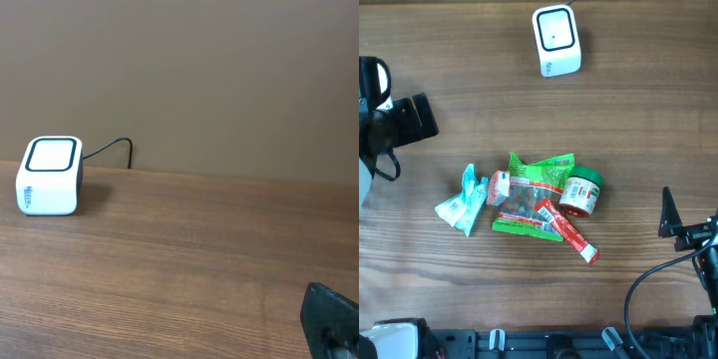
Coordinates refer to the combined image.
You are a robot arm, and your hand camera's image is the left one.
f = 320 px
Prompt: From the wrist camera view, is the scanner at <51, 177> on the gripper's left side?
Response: yes

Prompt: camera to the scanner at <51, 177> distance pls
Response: 0.474 meters

